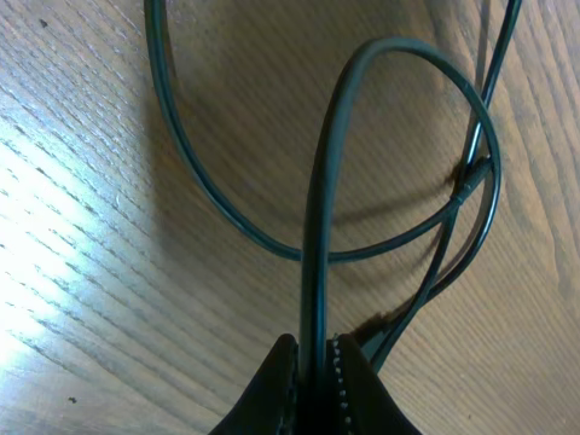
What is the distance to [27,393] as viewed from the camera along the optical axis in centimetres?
14.5

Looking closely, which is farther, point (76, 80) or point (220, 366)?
point (220, 366)

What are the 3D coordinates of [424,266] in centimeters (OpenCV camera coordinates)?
(6.8, 2.5, 19.4)

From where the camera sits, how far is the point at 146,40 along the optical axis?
12.5 cm

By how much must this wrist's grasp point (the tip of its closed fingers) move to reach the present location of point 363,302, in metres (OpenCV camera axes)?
(0.030, 0.007, 0.092)

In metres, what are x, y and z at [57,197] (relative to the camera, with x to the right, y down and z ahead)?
(-0.074, -0.006, 0.130)

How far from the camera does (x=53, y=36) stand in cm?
11.7

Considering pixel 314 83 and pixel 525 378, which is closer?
pixel 314 83

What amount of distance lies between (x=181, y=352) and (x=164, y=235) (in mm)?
51

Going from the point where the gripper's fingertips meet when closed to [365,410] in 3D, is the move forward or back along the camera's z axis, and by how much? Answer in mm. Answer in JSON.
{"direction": "back", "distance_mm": 35}

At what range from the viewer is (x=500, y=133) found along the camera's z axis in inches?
7.30

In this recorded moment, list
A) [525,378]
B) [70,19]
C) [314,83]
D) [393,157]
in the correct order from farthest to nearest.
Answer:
[525,378] → [393,157] → [314,83] → [70,19]

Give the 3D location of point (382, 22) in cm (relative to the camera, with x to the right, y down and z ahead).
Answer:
(3.6, -7.5, 14.9)

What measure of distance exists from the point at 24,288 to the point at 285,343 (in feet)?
0.326

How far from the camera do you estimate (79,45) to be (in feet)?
0.392

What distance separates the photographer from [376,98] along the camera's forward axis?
157 millimetres

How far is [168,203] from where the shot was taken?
14.2cm

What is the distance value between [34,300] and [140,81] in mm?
81

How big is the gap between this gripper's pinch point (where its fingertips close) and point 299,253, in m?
0.072

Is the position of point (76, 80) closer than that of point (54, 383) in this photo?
Yes

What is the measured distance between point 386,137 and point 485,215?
0.078 m

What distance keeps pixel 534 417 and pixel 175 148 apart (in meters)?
0.316

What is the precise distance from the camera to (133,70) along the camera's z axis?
12.6 cm

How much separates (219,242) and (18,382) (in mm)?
84

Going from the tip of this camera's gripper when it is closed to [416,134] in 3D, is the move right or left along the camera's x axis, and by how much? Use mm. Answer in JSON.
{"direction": "right", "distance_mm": 50}

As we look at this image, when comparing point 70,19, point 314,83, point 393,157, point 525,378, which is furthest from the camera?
point 525,378

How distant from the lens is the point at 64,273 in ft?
0.452
